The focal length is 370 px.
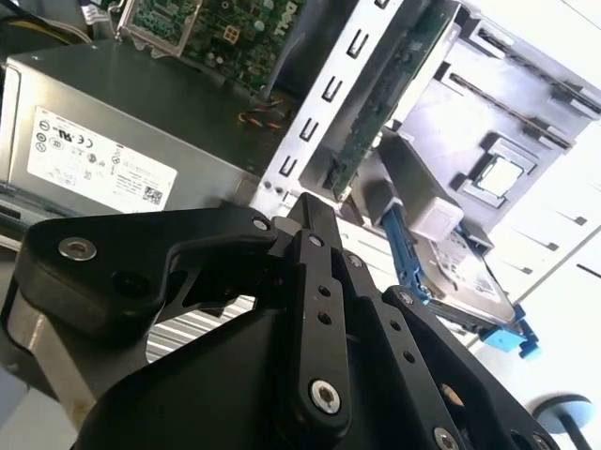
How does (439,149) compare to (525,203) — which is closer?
(439,149)

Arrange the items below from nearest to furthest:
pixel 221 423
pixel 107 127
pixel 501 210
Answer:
pixel 221 423 < pixel 107 127 < pixel 501 210

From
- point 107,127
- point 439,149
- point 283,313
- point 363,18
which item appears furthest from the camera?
point 439,149

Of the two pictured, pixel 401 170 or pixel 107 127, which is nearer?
pixel 107 127

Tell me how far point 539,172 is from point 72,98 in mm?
401

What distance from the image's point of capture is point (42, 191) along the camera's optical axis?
8.68 inches

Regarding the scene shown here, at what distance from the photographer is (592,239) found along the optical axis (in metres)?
0.419

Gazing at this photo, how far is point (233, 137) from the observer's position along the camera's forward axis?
242mm

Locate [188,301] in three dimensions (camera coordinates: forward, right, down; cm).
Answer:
(10.0, -3.0, 2.1)

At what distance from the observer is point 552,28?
30.9cm

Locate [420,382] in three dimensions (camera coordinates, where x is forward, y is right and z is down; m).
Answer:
(0.075, 0.024, 0.032)

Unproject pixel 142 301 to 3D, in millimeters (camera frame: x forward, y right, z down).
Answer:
(67, -29, 14)

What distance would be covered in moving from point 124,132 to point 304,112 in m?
0.100

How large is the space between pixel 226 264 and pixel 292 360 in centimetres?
4.3

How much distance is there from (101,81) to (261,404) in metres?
0.216

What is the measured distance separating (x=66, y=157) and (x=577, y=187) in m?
0.459

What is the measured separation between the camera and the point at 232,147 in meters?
0.227

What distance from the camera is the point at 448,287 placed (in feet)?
0.925

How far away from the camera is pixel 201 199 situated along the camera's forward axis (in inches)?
8.71

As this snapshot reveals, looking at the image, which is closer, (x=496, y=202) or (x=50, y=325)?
(x=50, y=325)

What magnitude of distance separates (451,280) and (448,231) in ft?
0.208

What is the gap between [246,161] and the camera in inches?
8.69

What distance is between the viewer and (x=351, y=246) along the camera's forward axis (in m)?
0.425
